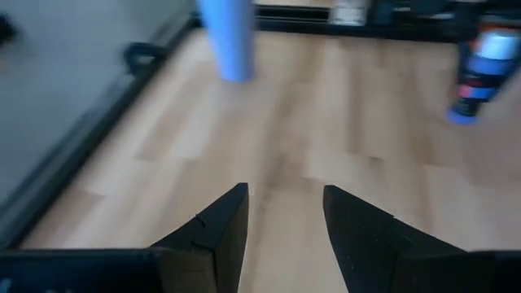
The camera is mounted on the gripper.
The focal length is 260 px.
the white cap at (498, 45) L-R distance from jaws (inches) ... 9 to the right
